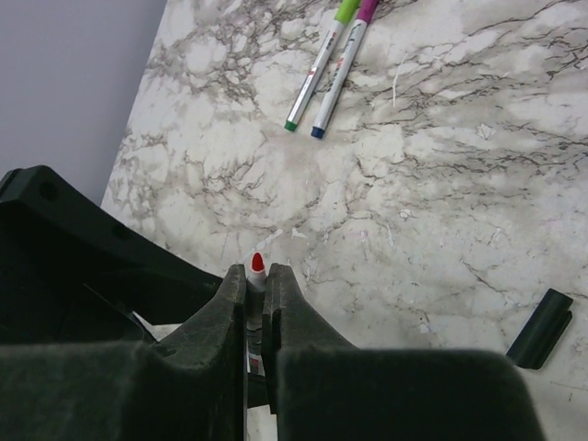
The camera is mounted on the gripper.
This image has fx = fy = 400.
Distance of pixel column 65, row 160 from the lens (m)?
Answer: 0.664 meters, roughly.
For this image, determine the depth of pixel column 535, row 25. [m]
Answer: The depth is 0.233 meters.
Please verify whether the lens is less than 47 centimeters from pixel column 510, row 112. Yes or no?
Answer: Yes.
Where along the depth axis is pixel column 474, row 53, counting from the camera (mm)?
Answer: About 255 millimeters from the camera.
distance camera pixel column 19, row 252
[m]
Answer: 0.147 meters.
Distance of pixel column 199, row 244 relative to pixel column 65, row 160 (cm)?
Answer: Estimated: 39.3 centimeters.
